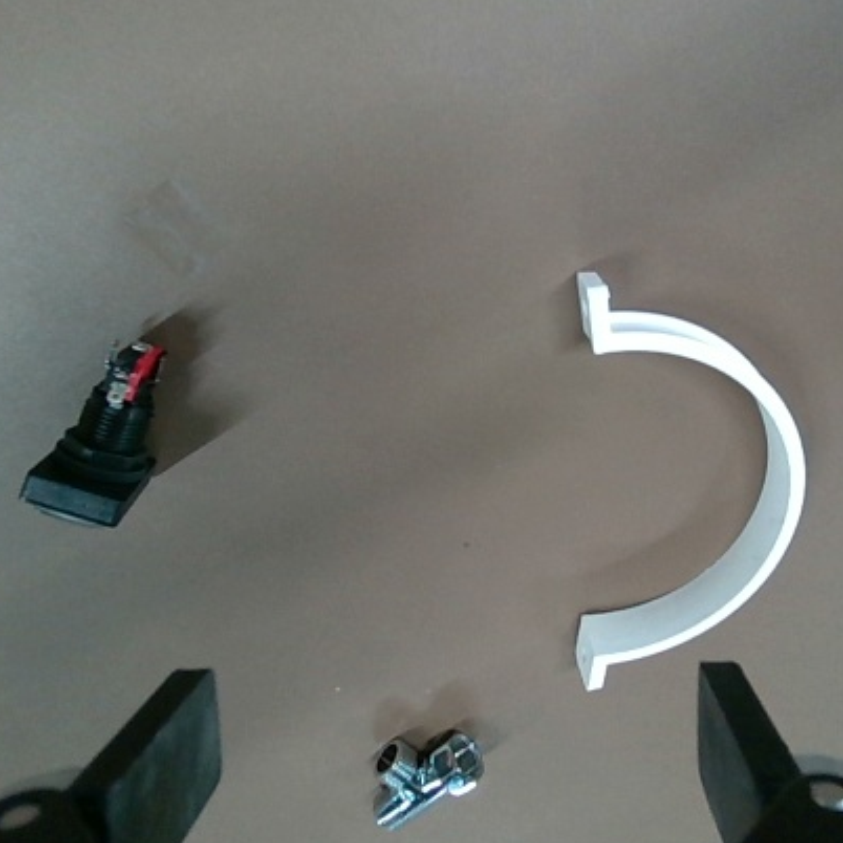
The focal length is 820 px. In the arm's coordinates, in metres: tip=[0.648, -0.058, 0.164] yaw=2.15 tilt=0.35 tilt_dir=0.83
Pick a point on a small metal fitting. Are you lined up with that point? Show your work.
Small metal fitting: at (426, 781)
Where the gripper would land: (446, 358)
Error right in the image ≈ -0.022 m
Error up in the image ≈ -0.214 m
Image right, in the arm's axes = (cos(yaw), sin(yaw)) = (cos(2.15), sin(2.15)) = (-0.547, 0.837)
Image up, in the arm's axes = (-sin(yaw), cos(yaw)) = (-0.837, -0.547)
Move = error right × image right + error up × image up = -0.022 × (-0.547, 0.837) + (-0.214) × (-0.837, -0.547) = (0.191, 0.099) m
Goal = tip + move = (0.648, -0.058) + (0.191, 0.099) = (0.839, 0.041) m
Distance to move = √(0.191² + 0.099²) = 0.215 m
Lined up (within 0.02 m)? 0.215 ≥ 0.02, so no
